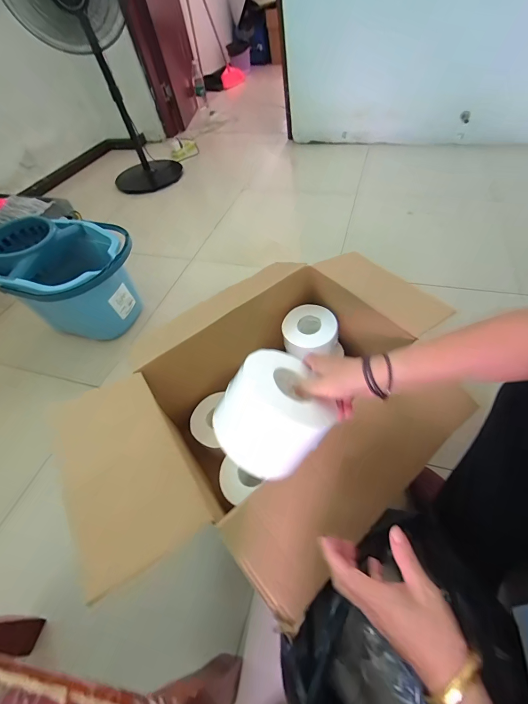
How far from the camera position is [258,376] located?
395 millimetres

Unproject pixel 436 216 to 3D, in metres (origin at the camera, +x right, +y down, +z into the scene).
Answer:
(0.692, -0.555, 1.155)

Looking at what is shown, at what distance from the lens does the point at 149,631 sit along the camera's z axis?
727 millimetres

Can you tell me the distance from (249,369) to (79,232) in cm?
84.5

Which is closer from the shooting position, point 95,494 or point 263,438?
point 263,438

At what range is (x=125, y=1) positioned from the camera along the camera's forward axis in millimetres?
1377

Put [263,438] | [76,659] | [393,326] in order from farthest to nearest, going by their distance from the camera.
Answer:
[76,659] → [393,326] → [263,438]

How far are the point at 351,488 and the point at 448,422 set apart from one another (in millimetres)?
196

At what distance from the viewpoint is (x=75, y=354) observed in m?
1.009

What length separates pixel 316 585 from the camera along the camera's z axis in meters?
0.463

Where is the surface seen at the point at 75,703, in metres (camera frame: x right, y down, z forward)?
(-0.149, 0.276, 0.307)

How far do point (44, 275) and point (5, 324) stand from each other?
0.378m

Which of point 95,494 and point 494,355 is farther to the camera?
point 95,494

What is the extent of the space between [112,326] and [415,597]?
95.9 cm

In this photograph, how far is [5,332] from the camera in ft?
3.800

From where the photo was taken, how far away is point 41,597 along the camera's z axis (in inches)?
28.15

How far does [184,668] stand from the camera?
0.698m

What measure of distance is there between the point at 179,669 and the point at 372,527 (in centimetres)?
49.7

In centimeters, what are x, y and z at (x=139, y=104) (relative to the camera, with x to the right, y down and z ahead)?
(-57.6, -116.9, 138.4)

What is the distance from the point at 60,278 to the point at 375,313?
0.886 m

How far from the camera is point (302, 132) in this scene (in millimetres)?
1572

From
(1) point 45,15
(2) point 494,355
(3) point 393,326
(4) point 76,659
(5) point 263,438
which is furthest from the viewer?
(1) point 45,15

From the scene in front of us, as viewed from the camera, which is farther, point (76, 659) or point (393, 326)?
point (76, 659)
